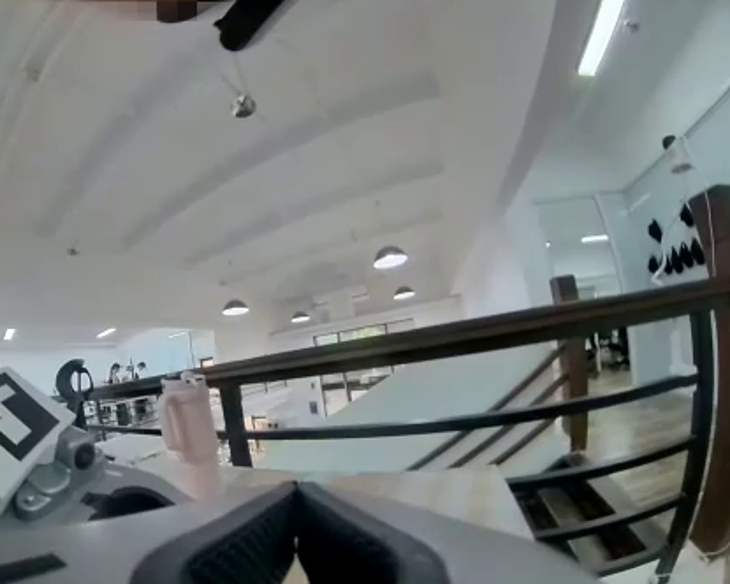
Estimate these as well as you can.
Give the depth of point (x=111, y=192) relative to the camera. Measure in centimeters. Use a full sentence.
The z-distance from the camera to point (x=111, y=192) is 273.4 centimeters.
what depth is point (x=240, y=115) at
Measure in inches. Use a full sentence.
The range from the camera to point (x=240, y=115) is 71.1 inches.
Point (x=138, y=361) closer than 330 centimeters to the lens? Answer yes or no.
No
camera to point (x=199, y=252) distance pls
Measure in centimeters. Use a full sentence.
Point (x=199, y=252) lies at roughly 508.0 centimeters from the camera.
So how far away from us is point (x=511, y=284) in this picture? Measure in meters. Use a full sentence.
Seen from the camera, point (x=511, y=284) lies at a depth of 3.372 meters.
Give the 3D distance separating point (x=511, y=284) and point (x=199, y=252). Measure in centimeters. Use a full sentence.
A straight line from point (x=511, y=284) to point (x=199, y=252) would be 570.9 centimeters long.
